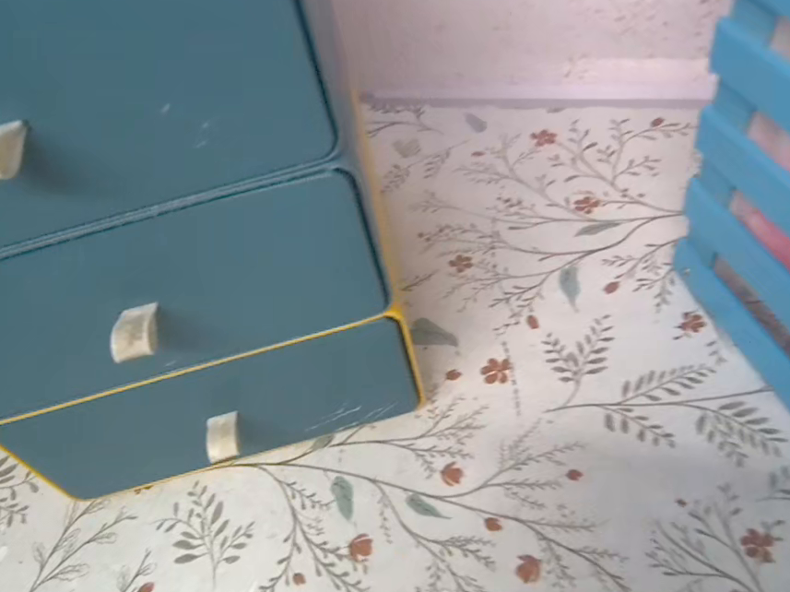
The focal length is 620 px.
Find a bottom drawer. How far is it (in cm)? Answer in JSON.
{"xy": [312, 387], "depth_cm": 29.2}
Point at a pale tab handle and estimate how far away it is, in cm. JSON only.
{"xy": [219, 430], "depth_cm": 28.4}
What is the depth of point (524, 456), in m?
0.304
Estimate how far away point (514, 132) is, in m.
0.460
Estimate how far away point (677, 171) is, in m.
0.408
